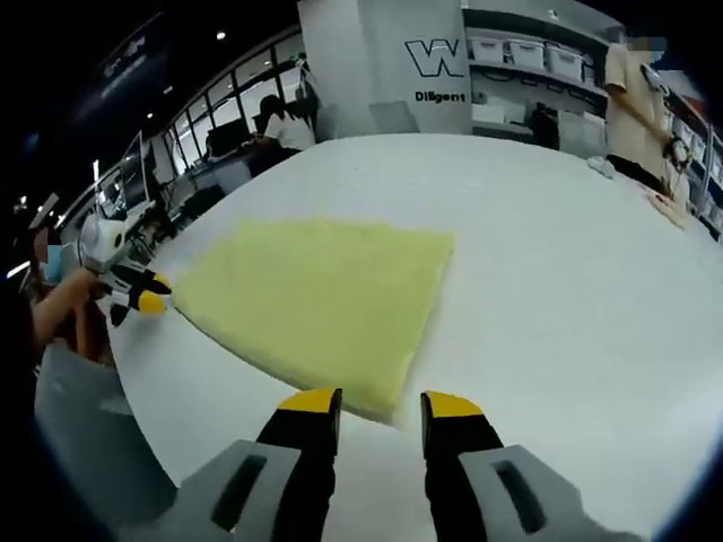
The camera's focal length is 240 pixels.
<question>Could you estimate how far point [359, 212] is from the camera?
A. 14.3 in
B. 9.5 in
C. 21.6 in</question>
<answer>A. 14.3 in</answer>
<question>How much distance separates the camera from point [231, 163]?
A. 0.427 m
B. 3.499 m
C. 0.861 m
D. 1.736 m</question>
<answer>D. 1.736 m</answer>
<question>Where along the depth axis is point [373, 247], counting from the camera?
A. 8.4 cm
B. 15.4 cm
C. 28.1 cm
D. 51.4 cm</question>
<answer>C. 28.1 cm</answer>
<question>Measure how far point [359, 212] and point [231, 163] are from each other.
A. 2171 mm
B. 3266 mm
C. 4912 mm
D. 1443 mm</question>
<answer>A. 2171 mm</answer>
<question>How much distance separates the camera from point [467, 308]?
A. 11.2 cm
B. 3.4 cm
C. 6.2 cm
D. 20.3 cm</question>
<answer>D. 20.3 cm</answer>
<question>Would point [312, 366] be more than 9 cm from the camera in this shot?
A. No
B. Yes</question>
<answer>B. Yes</answer>
